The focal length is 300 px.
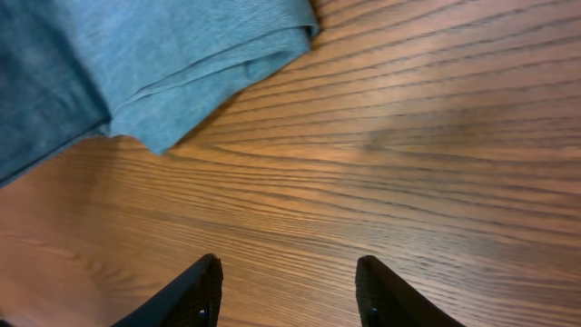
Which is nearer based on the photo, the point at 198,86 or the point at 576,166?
the point at 576,166

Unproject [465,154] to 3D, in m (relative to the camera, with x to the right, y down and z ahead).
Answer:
(0.100, -0.004, 0.164)

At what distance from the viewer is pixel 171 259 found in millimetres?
321

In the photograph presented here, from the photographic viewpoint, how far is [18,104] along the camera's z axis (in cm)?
24.1

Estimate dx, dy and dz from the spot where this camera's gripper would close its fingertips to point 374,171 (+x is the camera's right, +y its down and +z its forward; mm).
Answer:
(56, -29, 96)

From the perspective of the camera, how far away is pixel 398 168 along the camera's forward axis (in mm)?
183

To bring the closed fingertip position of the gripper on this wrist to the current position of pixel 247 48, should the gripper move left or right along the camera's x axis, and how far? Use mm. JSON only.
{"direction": "left", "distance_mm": 27}

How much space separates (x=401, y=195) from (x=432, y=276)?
0.189 feet

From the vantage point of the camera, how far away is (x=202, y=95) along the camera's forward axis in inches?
9.01

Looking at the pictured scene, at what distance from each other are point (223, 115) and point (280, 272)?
0.460 ft

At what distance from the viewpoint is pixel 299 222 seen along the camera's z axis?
0.23 meters

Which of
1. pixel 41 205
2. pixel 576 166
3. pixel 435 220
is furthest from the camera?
pixel 41 205

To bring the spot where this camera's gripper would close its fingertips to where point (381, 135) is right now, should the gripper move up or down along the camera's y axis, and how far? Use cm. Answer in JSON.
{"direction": "up", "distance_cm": 5.1}

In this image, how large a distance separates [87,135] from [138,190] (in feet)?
0.24

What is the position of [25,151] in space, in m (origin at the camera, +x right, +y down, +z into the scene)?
(-0.220, -0.009, 0.244)

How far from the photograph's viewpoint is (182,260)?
0.31 metres

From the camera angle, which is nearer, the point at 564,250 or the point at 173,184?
the point at 564,250

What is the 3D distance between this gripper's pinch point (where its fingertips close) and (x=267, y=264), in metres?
0.17

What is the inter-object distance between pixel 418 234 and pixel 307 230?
7.9 centimetres

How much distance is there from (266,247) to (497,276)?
0.534ft

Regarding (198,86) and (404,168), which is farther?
(198,86)

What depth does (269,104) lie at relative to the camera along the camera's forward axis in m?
0.21

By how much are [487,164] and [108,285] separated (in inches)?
18.36

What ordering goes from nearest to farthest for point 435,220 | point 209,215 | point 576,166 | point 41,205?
point 576,166 → point 435,220 → point 209,215 → point 41,205

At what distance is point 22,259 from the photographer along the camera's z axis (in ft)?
1.77

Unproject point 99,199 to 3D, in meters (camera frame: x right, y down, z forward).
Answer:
(-0.232, 0.046, 0.360)

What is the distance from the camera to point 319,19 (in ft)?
0.60
